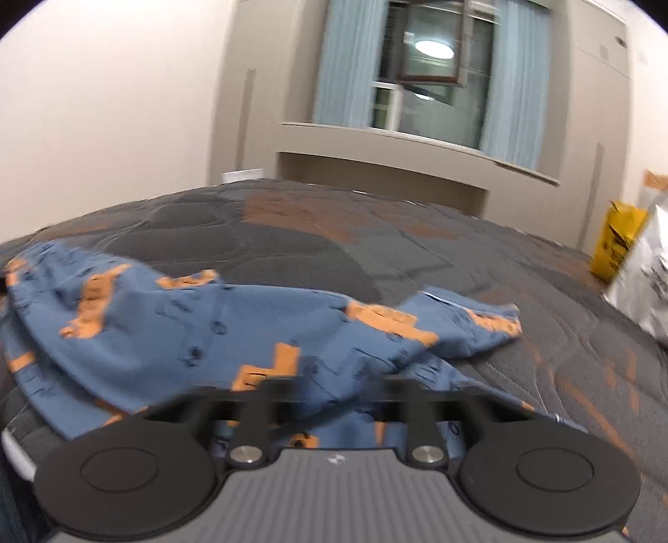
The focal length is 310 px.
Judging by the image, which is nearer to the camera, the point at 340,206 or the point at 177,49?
the point at 340,206

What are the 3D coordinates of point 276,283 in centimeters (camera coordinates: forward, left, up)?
(35.3, 7.2, 0.6)

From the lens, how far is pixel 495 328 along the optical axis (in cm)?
28.4

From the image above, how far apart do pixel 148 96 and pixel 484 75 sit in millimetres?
2490

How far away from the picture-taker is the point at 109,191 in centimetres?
122.1

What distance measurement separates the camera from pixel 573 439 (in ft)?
0.169

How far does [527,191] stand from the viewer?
60.52 inches

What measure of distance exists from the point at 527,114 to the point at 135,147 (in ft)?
8.396

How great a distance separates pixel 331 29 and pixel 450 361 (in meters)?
2.542

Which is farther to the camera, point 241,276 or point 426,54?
point 426,54

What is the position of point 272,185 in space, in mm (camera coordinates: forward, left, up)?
(1145, 262, 403)

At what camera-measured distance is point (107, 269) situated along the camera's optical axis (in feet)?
0.694

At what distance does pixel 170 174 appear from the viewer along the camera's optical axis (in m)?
1.613

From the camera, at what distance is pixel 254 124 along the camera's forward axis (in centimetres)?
176.8

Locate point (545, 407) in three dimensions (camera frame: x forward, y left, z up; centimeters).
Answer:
(20.6, -17.7, -10.2)

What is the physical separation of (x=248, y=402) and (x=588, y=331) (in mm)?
503

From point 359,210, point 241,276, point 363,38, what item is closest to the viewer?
point 241,276

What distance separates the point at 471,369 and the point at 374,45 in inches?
94.55

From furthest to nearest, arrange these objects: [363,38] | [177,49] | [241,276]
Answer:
[363,38], [177,49], [241,276]

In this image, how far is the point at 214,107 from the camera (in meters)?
1.758

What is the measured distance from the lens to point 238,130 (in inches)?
71.05

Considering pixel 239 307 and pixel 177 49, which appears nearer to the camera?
pixel 239 307

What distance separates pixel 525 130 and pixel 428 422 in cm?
243.0
